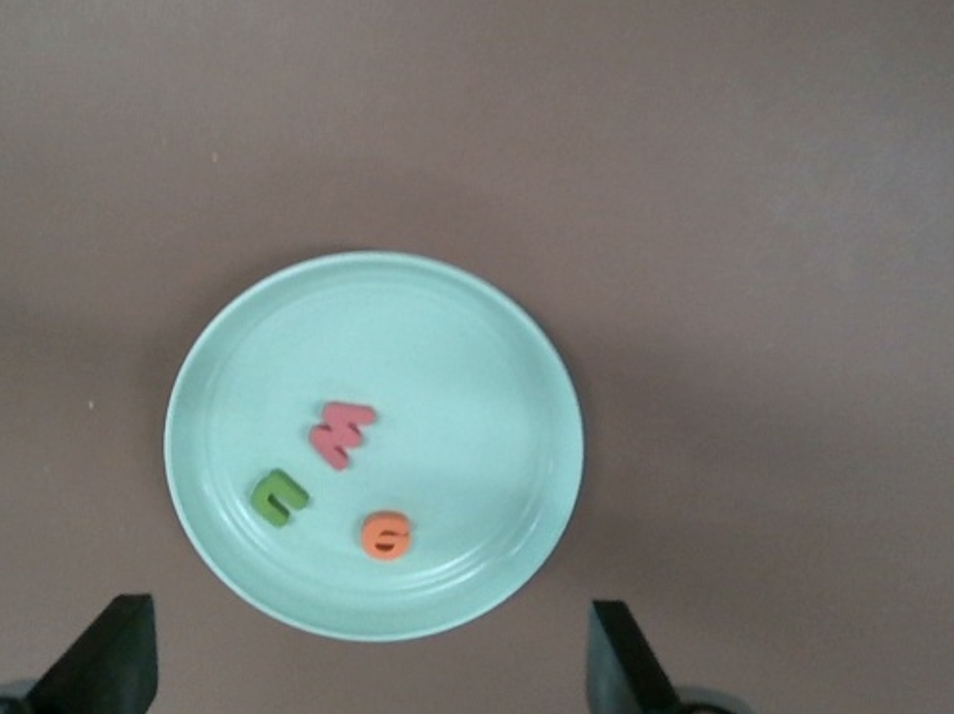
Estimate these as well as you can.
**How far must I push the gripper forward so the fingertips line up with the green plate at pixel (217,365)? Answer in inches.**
7 in

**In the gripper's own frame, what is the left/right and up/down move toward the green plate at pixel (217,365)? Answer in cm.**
9 cm left and 3 cm up

